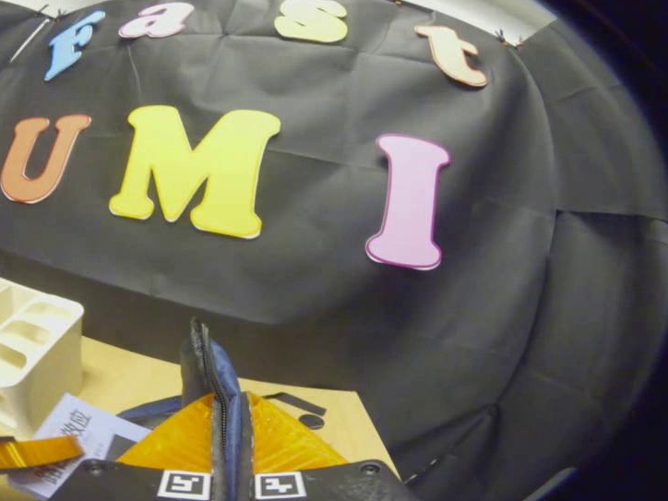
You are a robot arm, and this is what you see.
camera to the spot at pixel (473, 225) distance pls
61.7 centimetres.
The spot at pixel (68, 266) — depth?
50.0 centimetres.
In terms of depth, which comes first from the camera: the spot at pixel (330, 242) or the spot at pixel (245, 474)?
The spot at pixel (245, 474).
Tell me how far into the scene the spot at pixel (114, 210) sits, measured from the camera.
53.7 centimetres.
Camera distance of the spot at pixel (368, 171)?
59.5 centimetres.
